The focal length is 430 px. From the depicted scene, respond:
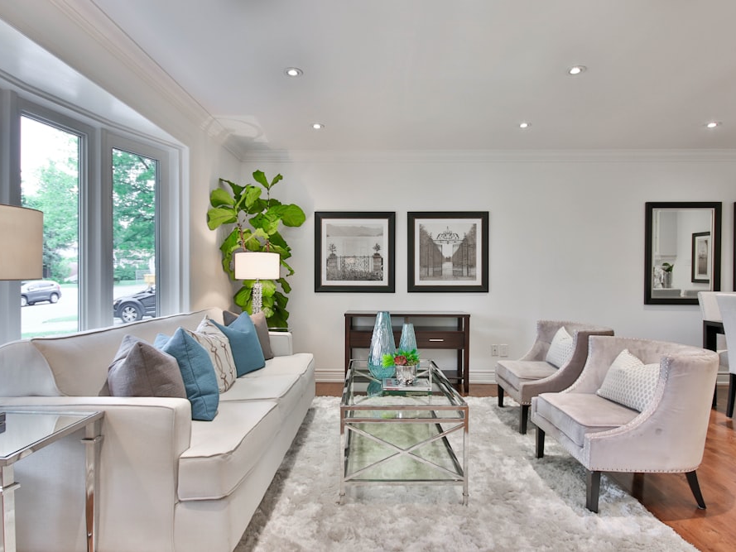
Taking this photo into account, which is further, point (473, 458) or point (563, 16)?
point (473, 458)

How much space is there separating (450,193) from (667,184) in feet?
7.67

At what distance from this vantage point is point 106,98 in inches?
100

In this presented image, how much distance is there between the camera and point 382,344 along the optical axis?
2.65m

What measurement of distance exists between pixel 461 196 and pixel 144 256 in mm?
3127

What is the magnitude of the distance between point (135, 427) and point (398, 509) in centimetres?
125

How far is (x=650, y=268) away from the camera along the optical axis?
4.53 metres

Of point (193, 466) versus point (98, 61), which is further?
point (98, 61)

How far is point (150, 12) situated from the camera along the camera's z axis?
2.18m

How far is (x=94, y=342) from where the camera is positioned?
6.70 feet

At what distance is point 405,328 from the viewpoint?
2.79 m

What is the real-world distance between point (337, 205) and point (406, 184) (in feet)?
2.57

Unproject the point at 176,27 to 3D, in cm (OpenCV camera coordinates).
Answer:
(-103, -134, 232)

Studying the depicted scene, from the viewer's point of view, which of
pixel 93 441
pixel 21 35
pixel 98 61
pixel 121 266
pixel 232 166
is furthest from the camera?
pixel 232 166

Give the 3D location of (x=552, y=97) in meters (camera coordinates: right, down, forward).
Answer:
(1.38, -1.33, 3.14)

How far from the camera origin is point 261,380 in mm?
2799

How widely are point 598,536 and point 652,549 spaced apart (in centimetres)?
20

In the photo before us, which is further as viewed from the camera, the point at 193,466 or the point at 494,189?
the point at 494,189

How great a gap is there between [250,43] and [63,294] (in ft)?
6.12

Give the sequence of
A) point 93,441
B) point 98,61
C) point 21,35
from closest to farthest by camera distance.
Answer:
point 93,441
point 21,35
point 98,61

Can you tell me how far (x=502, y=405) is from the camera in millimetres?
3662

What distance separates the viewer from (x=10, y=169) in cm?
221

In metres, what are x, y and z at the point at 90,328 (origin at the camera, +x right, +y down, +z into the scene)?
(-1.81, 0.34, 2.82)
